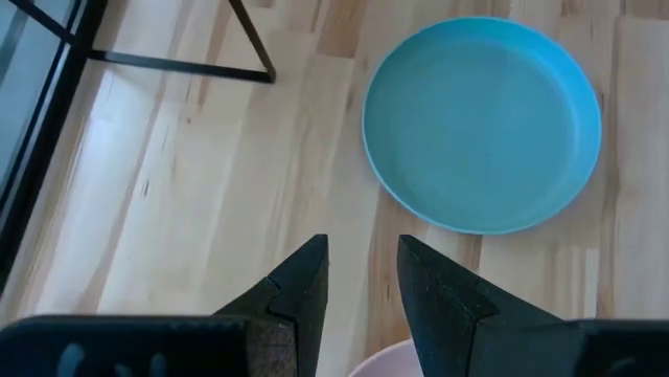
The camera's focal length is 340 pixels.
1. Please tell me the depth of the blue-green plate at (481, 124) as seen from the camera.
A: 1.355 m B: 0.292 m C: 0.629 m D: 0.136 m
B
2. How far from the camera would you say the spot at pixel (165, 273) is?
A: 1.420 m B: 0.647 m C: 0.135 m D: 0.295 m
D
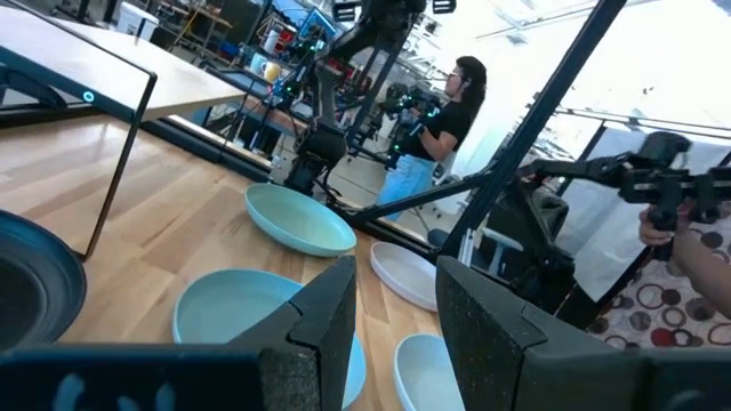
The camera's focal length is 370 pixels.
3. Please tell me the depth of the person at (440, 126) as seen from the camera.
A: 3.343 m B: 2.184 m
B
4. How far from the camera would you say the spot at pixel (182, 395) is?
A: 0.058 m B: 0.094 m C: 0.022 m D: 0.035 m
D
